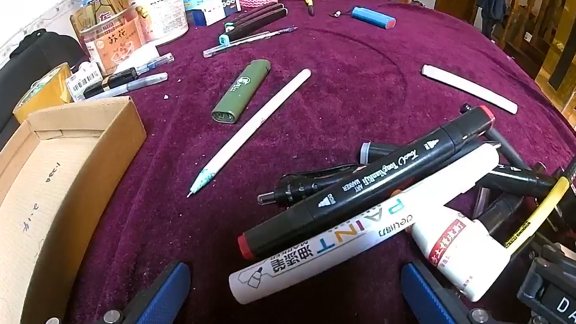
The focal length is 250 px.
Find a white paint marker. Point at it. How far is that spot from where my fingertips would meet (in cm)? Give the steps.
Where the fingertips would meet: at (295, 253), depth ~ 13.1 cm
White paint marker: at (316, 255), depth ~ 9.3 cm
Ahead = object depth - fingertip depth = 9.3 - 13.1 = -3.8 cm
Right of the fingertips ~ 0.8 cm
Down from the fingertips ~ -0.9 cm
Distance = sqrt(ahead**2 + right**2 + down**2) = sqrt((-3.8)**2 + 0.8**2 + (-0.9)**2) = 4.0 cm
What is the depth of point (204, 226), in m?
0.123
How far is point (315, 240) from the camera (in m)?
0.096
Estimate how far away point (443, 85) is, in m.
0.212
